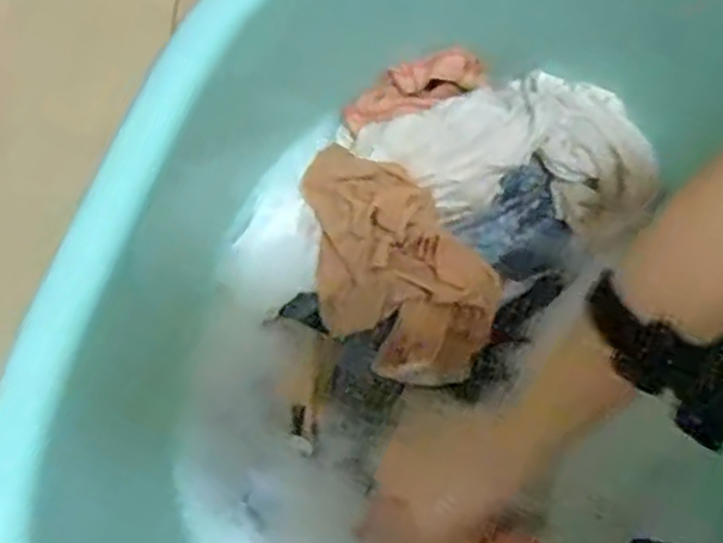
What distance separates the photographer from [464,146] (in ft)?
1.761

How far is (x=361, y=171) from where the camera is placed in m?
0.533

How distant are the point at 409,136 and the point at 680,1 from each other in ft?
0.610

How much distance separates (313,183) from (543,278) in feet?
0.606

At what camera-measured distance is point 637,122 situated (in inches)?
22.12

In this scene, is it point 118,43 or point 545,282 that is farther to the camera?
point 118,43

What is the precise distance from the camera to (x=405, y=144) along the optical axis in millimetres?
535

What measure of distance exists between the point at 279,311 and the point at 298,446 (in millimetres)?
99

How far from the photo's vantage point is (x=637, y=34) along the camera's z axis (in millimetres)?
508

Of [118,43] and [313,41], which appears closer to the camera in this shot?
[313,41]

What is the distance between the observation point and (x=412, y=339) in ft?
1.751

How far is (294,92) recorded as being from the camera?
1.912 feet

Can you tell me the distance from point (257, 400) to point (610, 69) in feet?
1.122

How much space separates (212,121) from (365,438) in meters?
0.263

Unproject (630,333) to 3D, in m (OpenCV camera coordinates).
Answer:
(0.139, 0.032, 0.408)

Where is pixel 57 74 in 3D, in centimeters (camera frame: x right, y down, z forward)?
(-33.1, -21.4, 81.7)

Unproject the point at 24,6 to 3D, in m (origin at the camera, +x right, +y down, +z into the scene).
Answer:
(-0.351, -0.276, 0.778)

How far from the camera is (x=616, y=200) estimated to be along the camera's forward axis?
585 mm

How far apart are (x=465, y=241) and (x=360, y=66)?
0.152 m

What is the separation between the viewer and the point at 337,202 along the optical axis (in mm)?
540

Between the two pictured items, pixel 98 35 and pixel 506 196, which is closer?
pixel 506 196
